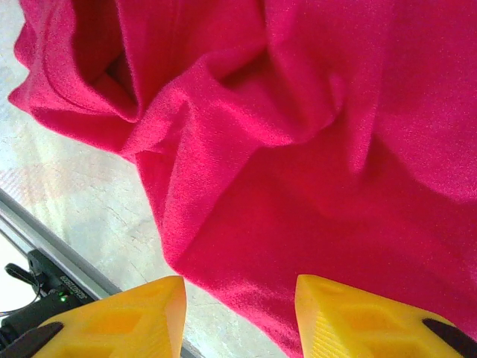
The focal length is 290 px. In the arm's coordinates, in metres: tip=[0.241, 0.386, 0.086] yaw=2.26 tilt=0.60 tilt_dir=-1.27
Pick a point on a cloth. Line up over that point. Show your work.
Cloth: pixel (297, 133)
Where the gripper would land: (304, 227)
Offset right in the image ≈ -0.004 m
Offset up in the image ≈ 0.044 m
Image right, in the arm's axes = (cos(yaw), sin(yaw)) = (cos(2.26), sin(2.26)) = (-0.636, 0.772)
Image up, in the arm's axes = (-sin(yaw), cos(yaw)) = (-0.772, -0.636)
Move = offset right × image right + offset up × image up = -0.004 × (-0.636, 0.772) + 0.044 × (-0.772, -0.636) = (-0.031, -0.031) m
Goal = tip + move = (0.241, 0.386) + (-0.031, -0.031) = (0.210, 0.355) m
Length of the move = √((-0.031)² + (-0.031)²) = 0.044 m
Lined up to begin with (within 0.02 m)? 0.044 ≥ 0.02, so no
